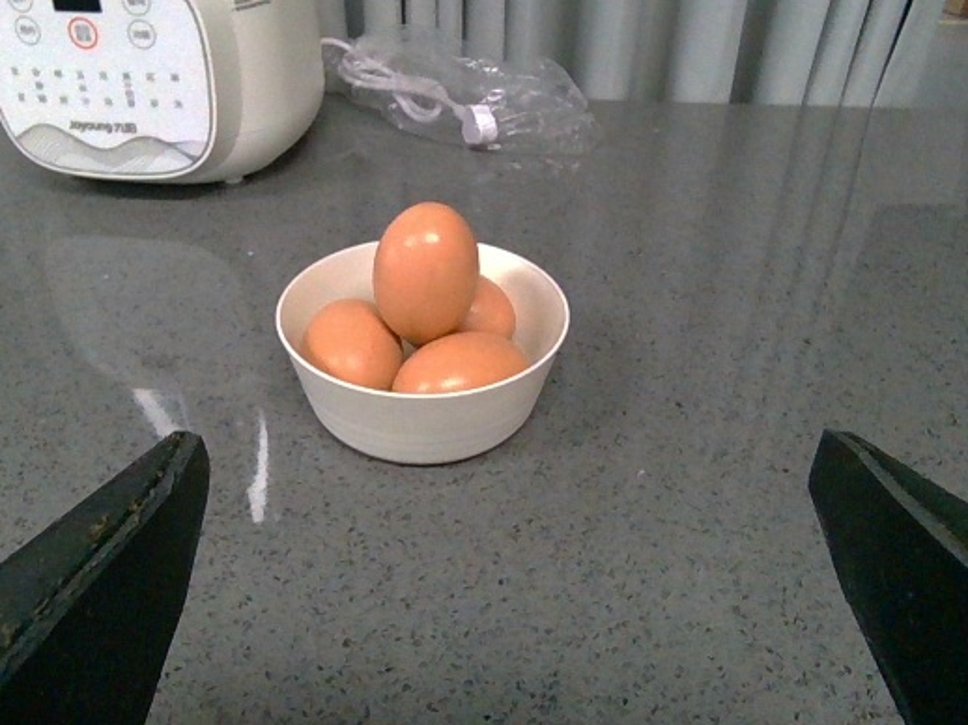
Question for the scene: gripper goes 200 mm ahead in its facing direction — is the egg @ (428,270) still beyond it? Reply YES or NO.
NO
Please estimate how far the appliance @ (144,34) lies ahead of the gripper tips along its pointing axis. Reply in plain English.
377 mm or so.
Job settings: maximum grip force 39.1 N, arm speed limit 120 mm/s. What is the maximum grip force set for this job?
The maximum grip force is set to 39.1 N.
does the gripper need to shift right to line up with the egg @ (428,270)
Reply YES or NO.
NO
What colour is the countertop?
Dark grey with speckles
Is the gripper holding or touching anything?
No, the gripper is open and isn't holding or touching anything.
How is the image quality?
Fairly clear but a bit grainy
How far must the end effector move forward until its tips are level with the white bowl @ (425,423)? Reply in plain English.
Around 131 mm to go.
